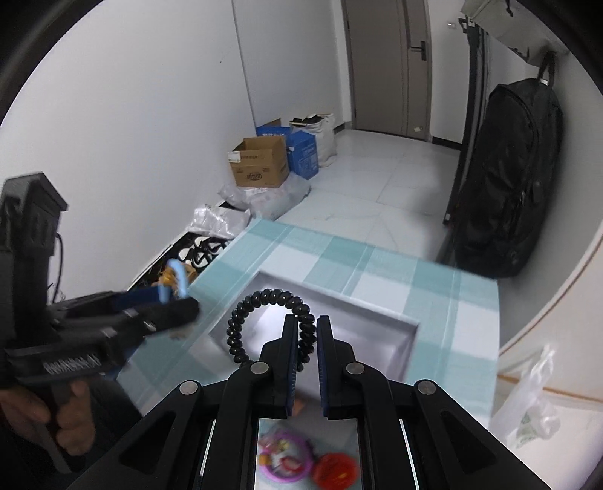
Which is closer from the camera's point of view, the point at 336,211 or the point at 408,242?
the point at 408,242

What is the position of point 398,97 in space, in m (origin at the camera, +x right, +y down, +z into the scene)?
(0.888, -1.617, 1.741)

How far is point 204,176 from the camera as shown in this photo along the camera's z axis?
40.87 inches

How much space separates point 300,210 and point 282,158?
29.2 cm

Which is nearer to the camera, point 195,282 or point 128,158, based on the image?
point 195,282

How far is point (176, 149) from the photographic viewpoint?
0.84 m

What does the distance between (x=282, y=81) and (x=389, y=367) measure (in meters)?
1.69

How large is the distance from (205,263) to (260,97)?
3.433ft

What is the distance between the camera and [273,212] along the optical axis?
3.621 feet

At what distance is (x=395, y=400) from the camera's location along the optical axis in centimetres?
6.2

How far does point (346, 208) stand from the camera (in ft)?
3.85

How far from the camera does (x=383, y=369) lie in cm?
22.1

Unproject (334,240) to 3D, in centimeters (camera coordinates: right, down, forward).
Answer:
(4.3, -3.4, 37.6)

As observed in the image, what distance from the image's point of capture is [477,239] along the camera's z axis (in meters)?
0.37

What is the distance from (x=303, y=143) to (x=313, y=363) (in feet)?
4.20

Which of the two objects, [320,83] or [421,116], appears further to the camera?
[421,116]

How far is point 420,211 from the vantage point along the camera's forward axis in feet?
3.63
